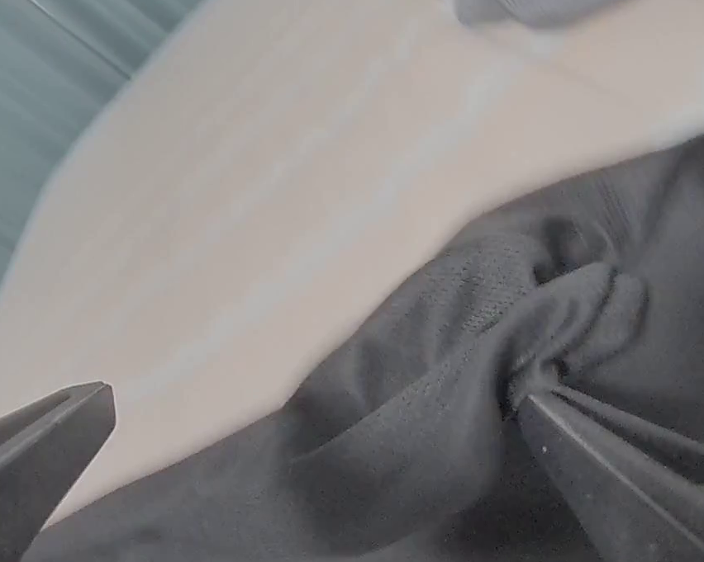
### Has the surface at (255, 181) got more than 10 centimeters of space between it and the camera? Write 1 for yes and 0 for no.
1

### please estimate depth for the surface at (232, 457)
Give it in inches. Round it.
7 inches.

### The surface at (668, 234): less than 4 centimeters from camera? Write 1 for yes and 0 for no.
0

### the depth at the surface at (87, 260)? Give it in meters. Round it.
0.41 meters.

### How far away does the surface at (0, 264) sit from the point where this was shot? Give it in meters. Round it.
1.66 meters.

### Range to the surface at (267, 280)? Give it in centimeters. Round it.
21 centimeters.

